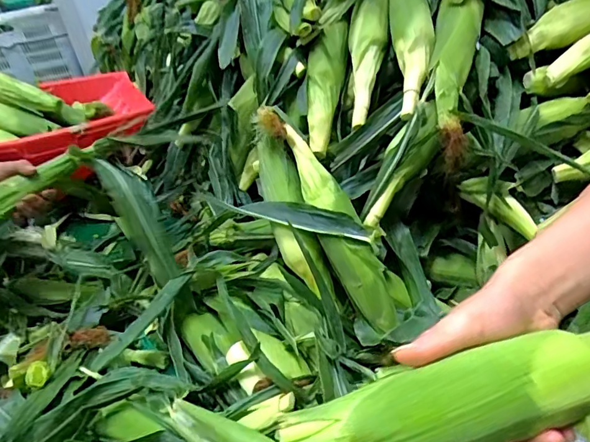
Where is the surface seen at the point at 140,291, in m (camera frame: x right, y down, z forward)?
(-0.259, 0.118, 0.746)

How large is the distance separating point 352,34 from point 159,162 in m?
0.539

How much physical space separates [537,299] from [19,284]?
0.768 meters

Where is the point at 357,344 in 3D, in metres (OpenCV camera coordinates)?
(0.078, 0.155, 0.560)

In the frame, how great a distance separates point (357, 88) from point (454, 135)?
0.169 meters

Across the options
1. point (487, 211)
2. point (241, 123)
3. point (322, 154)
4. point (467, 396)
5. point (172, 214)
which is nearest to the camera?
point (467, 396)

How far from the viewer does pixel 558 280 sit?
0.317 metres

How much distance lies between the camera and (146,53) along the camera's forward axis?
107.6cm

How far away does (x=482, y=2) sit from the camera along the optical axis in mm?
621

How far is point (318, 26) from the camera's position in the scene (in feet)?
2.163

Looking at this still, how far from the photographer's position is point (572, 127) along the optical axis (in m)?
0.602

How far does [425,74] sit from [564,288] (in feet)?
1.188

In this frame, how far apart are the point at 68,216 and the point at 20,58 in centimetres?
113.3

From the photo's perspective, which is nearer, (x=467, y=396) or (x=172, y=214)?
(x=467, y=396)

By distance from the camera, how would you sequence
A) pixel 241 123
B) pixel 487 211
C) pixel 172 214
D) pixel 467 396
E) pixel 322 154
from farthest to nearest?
1. pixel 172 214
2. pixel 241 123
3. pixel 322 154
4. pixel 487 211
5. pixel 467 396

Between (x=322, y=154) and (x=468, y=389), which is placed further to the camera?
(x=322, y=154)

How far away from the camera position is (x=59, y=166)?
0.695 m

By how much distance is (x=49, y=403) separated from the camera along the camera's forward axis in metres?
0.502

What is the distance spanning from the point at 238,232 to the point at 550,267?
18.86 inches

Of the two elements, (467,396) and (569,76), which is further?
(569,76)

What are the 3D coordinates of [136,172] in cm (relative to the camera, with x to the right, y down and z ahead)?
(-35.6, -10.8, 100.5)

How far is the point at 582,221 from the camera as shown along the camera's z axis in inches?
13.20

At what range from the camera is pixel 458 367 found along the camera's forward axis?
25.9cm
